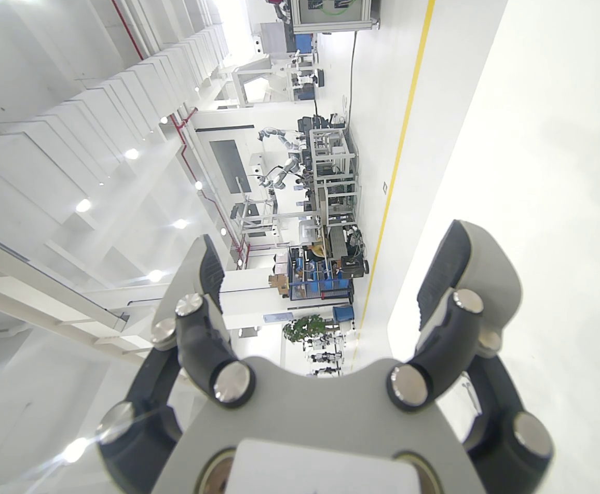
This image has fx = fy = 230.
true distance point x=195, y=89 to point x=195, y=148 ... 156 centimetres
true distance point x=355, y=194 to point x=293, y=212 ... 146 centimetres
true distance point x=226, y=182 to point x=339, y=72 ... 470 centimetres
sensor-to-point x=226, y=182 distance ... 743 centimetres
